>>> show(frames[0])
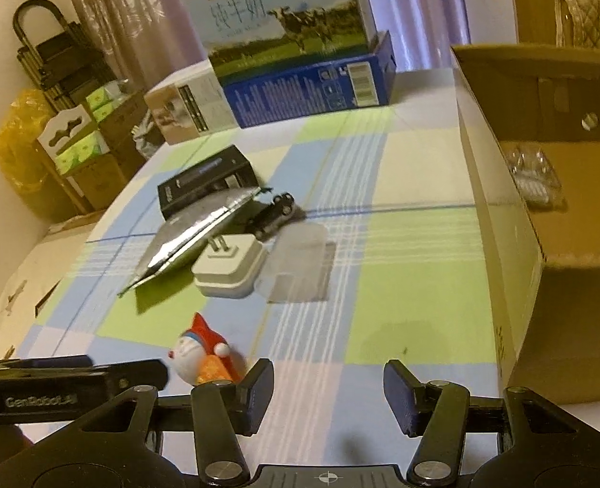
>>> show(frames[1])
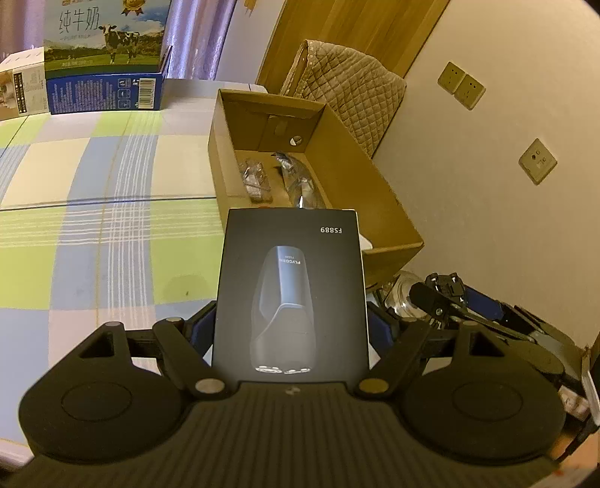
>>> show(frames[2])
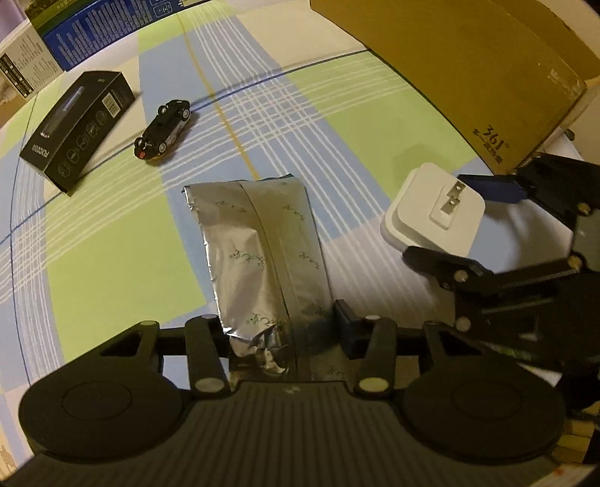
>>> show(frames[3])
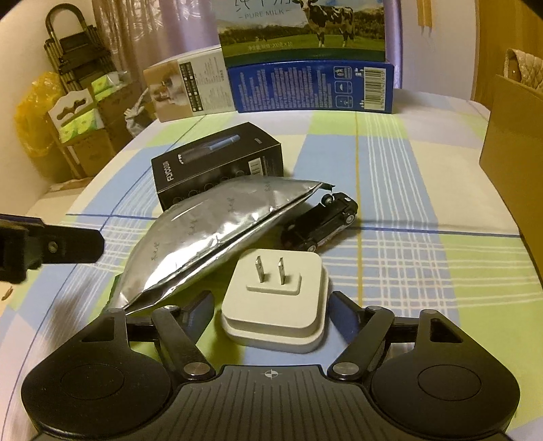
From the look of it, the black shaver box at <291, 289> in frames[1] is 5.4 inches from the camera.
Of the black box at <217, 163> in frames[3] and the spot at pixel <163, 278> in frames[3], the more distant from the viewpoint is the black box at <217, 163> in frames[3].
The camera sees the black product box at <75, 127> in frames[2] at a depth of 7.5 inches.
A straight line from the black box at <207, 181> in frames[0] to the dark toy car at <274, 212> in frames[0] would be 4.3 inches long.
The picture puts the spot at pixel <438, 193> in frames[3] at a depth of 8.7 inches.
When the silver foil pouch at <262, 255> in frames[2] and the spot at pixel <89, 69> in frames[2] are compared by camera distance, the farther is the spot at pixel <89, 69> in frames[2].
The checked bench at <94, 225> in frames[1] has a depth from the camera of 13.1 inches.
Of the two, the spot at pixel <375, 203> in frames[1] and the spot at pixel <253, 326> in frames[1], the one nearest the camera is the spot at pixel <253, 326> in frames[1].
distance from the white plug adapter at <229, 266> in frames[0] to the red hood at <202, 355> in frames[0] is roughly 4.1 inches
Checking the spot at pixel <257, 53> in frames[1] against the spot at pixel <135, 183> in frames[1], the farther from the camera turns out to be the spot at pixel <257, 53> in frames[1].
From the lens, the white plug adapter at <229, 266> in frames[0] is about 12.8 inches away.
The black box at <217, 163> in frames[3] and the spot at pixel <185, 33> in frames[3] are 59.0 inches apart.
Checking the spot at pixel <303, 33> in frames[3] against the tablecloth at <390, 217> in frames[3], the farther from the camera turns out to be the spot at pixel <303, 33> in frames[3].
